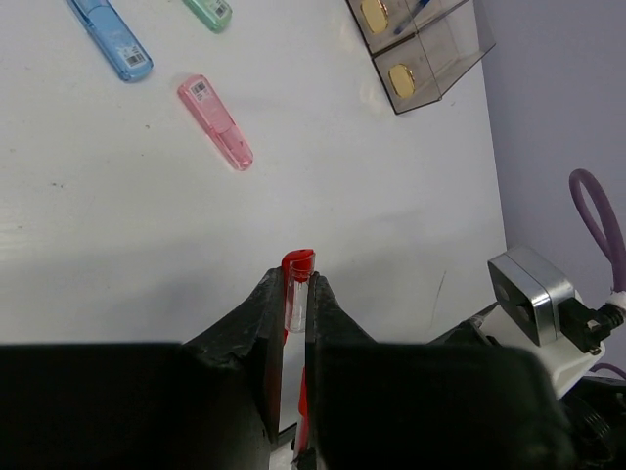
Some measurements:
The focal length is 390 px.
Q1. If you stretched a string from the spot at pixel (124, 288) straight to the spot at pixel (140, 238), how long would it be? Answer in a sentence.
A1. They're about 0.038m apart.

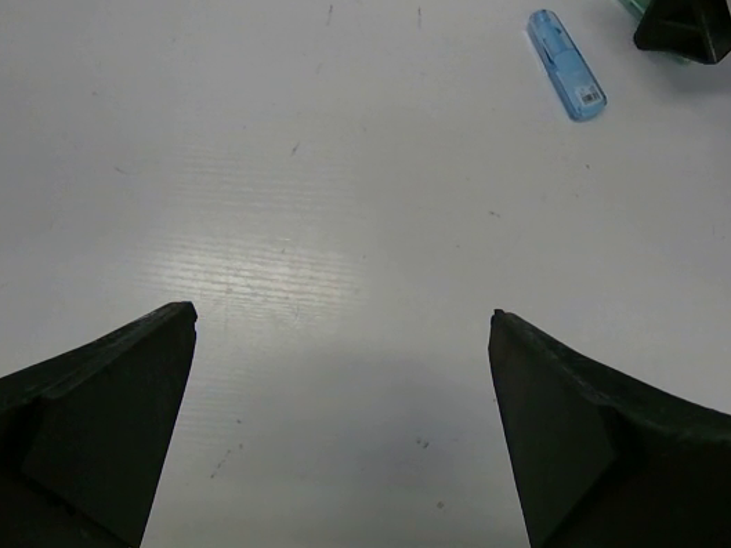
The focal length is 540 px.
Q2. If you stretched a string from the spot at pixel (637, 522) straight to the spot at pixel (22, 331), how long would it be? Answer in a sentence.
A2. They're about 0.367m apart.

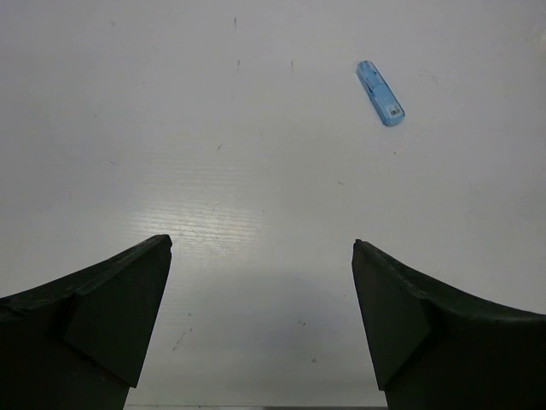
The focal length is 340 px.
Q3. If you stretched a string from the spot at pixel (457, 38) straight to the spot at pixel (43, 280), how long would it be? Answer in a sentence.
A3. They're about 0.562m apart.

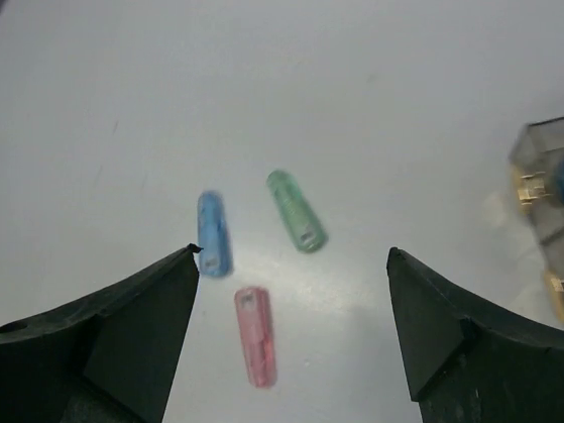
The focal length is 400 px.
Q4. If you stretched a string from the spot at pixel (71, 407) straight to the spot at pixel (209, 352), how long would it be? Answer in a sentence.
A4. They're about 0.305m apart.

